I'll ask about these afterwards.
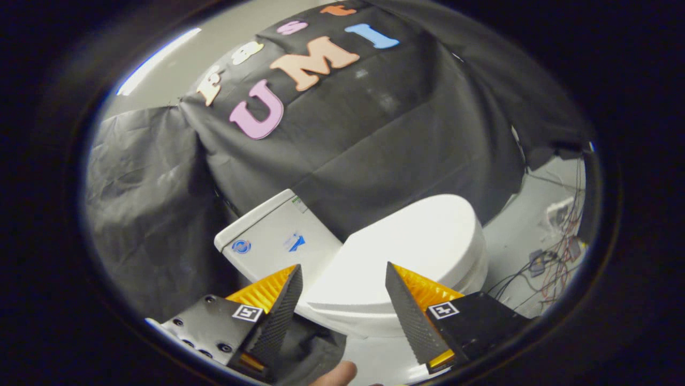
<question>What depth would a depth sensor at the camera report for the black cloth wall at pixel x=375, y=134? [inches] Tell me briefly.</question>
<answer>Maybe 25.7 inches.</answer>
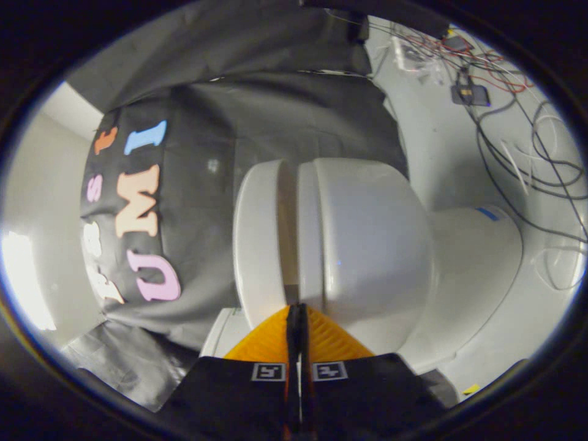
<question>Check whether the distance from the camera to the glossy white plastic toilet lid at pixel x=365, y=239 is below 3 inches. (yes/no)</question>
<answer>No.</answer>
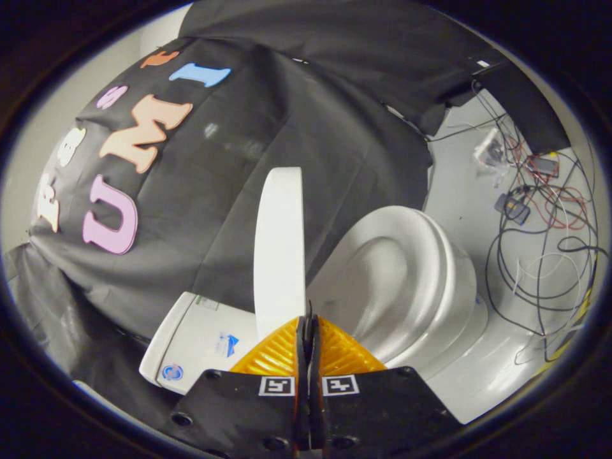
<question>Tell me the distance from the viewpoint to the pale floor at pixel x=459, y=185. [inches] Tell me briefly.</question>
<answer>Roughly 23.8 inches from the viewpoint.</answer>
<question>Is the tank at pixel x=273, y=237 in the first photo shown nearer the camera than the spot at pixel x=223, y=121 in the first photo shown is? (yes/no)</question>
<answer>Yes.</answer>
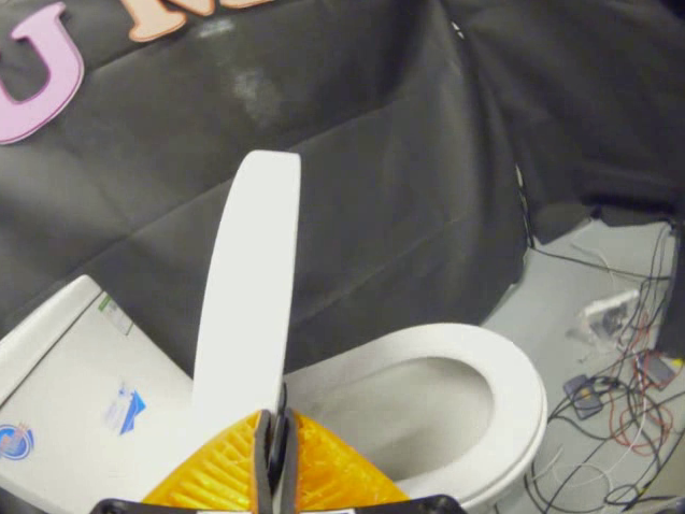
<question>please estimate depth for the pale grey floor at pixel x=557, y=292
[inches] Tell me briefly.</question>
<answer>34.2 inches or so.</answer>
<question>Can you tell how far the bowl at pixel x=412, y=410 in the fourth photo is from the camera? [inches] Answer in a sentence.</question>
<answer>It's 16.7 inches away.</answer>
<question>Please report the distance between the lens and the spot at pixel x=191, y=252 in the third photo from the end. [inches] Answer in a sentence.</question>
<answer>The camera is 29.4 inches from the spot at pixel x=191, y=252 in the third photo from the end.</answer>
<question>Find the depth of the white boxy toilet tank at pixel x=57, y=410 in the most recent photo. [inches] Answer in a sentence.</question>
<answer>Its depth is about 9.0 inches.</answer>
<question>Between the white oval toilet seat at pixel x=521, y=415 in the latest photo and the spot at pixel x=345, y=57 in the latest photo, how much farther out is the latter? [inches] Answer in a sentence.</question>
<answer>Depth difference is 14.7 inches.</answer>
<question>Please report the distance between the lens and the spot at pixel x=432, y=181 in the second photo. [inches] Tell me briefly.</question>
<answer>Roughly 19.5 inches.</answer>
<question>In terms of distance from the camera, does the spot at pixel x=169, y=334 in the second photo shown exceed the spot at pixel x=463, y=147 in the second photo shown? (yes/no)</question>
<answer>Yes.</answer>
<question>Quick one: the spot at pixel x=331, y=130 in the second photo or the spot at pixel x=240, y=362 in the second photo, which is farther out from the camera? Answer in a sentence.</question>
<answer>The spot at pixel x=331, y=130 in the second photo lies farther out.</answer>
